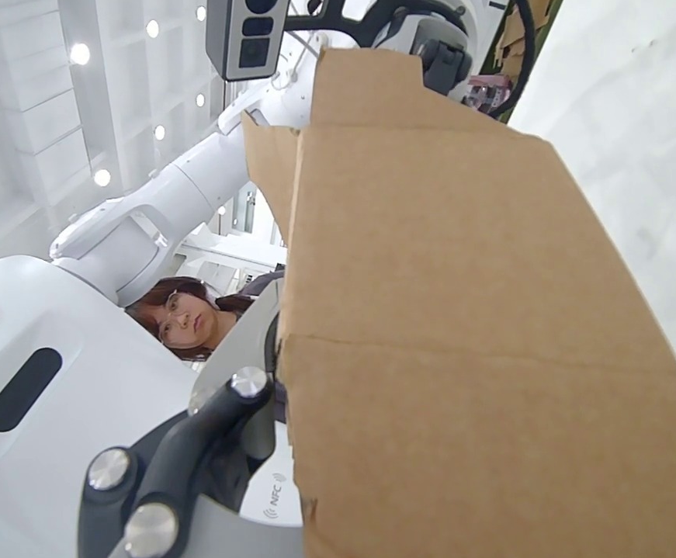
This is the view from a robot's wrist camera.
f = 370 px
Which one is less deep in the scene, the spot at pixel (459, 314) or the spot at pixel (503, 545)? Answer in JSON. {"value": "spot at pixel (503, 545)"}
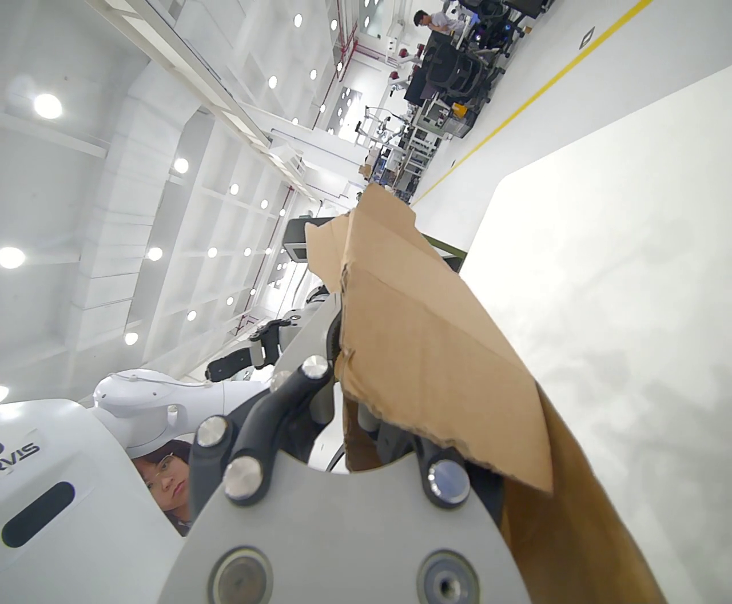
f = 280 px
Which one is less deep in the scene, the carton at (434, 355) or the spot at pixel (536, 192)? Answer in JSON. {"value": "carton at (434, 355)"}
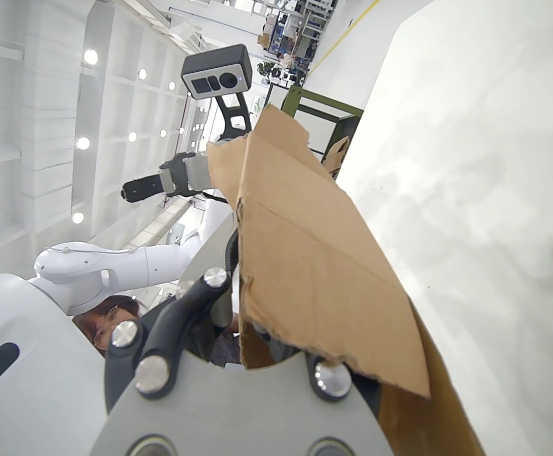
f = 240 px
Which one is less deep in the scene, the spot at pixel (16, 19) or the cardboard at (311, 265)? Answer in JSON. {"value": "cardboard at (311, 265)"}
